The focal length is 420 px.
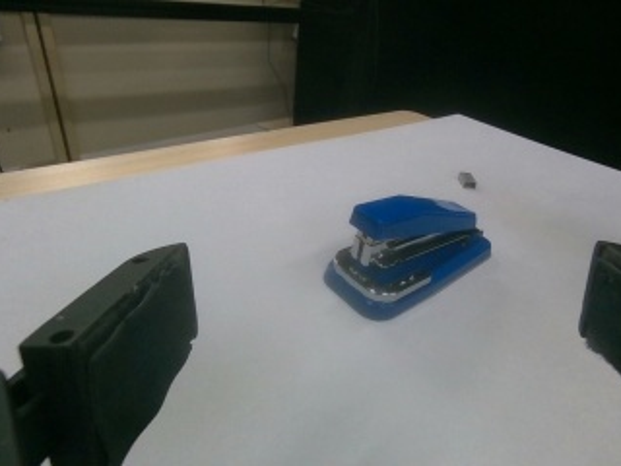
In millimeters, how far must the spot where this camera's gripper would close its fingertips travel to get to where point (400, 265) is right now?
153

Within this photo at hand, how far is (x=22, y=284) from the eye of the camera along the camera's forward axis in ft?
0.818

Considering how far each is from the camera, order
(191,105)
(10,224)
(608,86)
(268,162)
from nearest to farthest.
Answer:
(10,224), (268,162), (608,86), (191,105)

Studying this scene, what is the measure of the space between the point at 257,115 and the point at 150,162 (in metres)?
1.449

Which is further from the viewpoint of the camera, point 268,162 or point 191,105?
point 191,105

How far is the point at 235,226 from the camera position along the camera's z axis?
0.321m

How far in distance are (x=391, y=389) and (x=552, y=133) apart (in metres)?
0.829

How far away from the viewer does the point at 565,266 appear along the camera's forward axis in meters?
0.315

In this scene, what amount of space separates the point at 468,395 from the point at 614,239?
0.856ft

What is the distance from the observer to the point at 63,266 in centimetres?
26.5

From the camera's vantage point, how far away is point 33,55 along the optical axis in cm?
121.2

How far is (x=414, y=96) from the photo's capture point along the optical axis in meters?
1.131

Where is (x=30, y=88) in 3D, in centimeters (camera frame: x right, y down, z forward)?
(-78.7, -40.8, 123.7)

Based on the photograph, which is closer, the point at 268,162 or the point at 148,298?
the point at 148,298

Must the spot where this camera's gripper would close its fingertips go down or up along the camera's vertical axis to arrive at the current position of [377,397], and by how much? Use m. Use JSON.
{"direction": "down", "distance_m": 0.073}

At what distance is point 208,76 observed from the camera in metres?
1.605

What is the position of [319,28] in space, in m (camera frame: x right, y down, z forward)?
(0.031, -0.674, 1.378)

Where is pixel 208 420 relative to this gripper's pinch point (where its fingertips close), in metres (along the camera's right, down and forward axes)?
(-0.063, 0.075, 0.075)

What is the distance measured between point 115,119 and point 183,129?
25.0cm

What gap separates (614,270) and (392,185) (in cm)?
33.9

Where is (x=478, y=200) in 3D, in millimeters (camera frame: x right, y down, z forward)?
(166, -32, 402)

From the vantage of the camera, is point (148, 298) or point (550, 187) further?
point (550, 187)

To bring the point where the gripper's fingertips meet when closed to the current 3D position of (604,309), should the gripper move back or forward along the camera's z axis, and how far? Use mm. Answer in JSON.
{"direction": "back", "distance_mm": 32}

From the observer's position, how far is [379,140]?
0.519 metres

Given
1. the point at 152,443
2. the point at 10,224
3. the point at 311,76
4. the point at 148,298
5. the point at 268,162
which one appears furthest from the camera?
the point at 311,76

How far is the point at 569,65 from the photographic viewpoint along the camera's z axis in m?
0.778

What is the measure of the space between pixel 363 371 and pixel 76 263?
187mm
